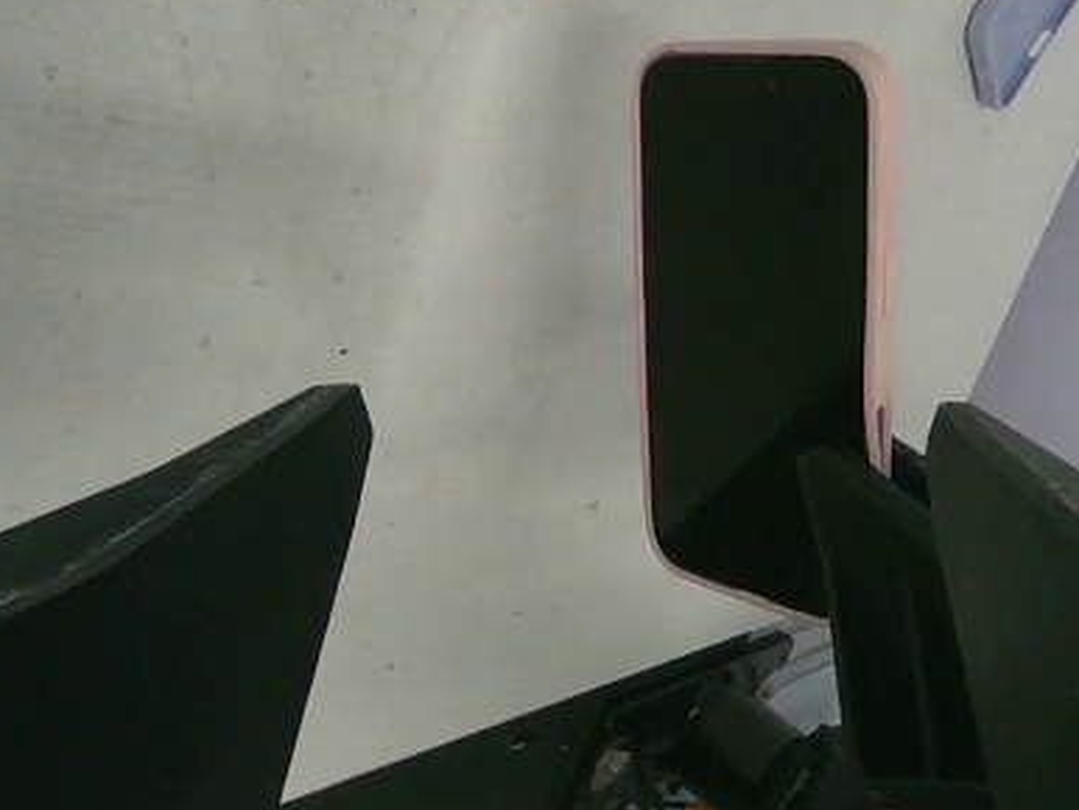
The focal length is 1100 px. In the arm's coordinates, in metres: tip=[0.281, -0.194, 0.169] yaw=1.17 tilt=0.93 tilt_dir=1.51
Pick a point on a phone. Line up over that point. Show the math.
Phone: at (761, 138)
Going straight down, the gripper lands at: (93, 103)
Gap right in the image ≈ 0.103 m
Gap up in the image ≈ -0.017 m
Image right, in the arm's axes = (cos(yaw), sin(yaw)) = (cos(1.17), sin(1.17)) = (0.390, 0.921)
Image up, in the arm's axes = (-sin(yaw), cos(yaw)) = (-0.921, 0.390)
Move = gap right × image right + gap up × image up = 0.103 × (0.390, 0.921) + (-0.017) × (-0.921, 0.390) = (0.056, 0.088) m
Target = tip + move = (0.281, -0.194) + (0.056, 0.088) = (0.337, -0.106) m
Length of the move = √(0.056² + 0.088²) = 0.104 m
Lined up before moving (within 0.02 m)? 0.104 ≥ 0.02, so no
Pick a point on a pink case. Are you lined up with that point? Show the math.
Pink case: at (873, 403)
Going straight down, the gripper lands at: (93, 103)
Gap right in the image ≈ 0.093 m
Gap up in the image ≈ -0.069 m
Image right, in the arm's axes = (cos(yaw), sin(yaw)) = (cos(1.17), sin(1.17)) = (0.390, 0.921)
Image up, in the arm's axes = (-sin(yaw), cos(yaw)) = (-0.921, 0.390)
Move = gap right × image right + gap up × image up = 0.093 × (0.390, 0.921) + (-0.069) × (-0.921, 0.390) = (0.100, 0.059) m
Target = tip + move = (0.281, -0.194) + (0.100, 0.059) = (0.381, -0.135) m
Length of the move = √(0.100² + 0.059²) = 0.116 m
Lined up (within 0.02 m)? 0.116 ≥ 0.02, so no
